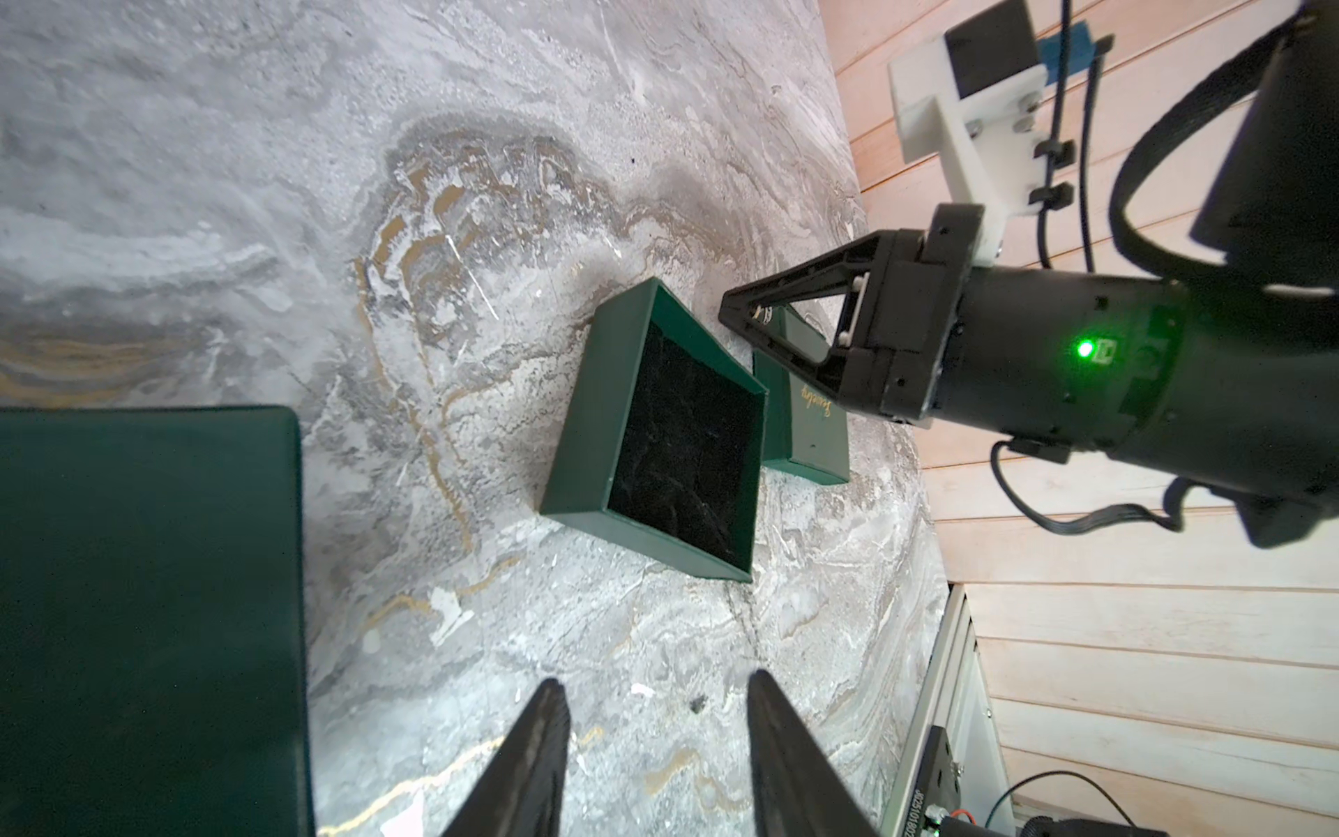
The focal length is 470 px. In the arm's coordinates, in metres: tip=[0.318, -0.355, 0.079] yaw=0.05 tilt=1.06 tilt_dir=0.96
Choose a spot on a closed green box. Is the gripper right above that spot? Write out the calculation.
Closed green box: at (146, 615)
Where the gripper would land: (498, 659)
Offset right in the image ≈ -0.075 m
Offset up in the image ≈ 0.017 m
Image right, in the arm's axes = (cos(yaw), sin(yaw)) = (cos(0.05), sin(0.05)) = (0.999, 0.050)
Image up, in the arm's axes = (-sin(yaw), cos(yaw)) = (-0.050, 0.999)
Move = offset right * image right + offset up * image up = -0.075 * (0.999, 0.050) + 0.017 * (-0.050, 0.999) = (-0.076, 0.013) m
Goal = tip + move = (0.318, -0.355) + (-0.076, 0.013) = (0.242, -0.342) m
Distance to move = sqrt((-0.076)^2 + 0.013^2) = 0.077 m
Lined up (within 0.02 m)? 0.077 >= 0.02, so no
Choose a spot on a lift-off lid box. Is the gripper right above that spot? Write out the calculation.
Lift-off lid box: at (681, 441)
Where the gripper would land: (498, 659)
Offset right in the image ≈ 0.061 m
Offset up in the image ≈ 0.069 m
Image right, in the arm's axes = (cos(yaw), sin(yaw)) = (cos(0.05), sin(0.05)) = (0.999, 0.050)
Image up, in the arm's axes = (-sin(yaw), cos(yaw)) = (-0.050, 0.999)
Move = offset right * image right + offset up * image up = 0.061 * (0.999, 0.050) + 0.069 * (-0.050, 0.999) = (0.057, 0.072) m
Goal = tip + move = (0.318, -0.355) + (0.057, 0.072) = (0.375, -0.283) m
Distance to move = sqrt(0.057^2 + 0.072^2) = 0.092 m
Lined up (within 0.02 m)? 0.092 >= 0.02, so no
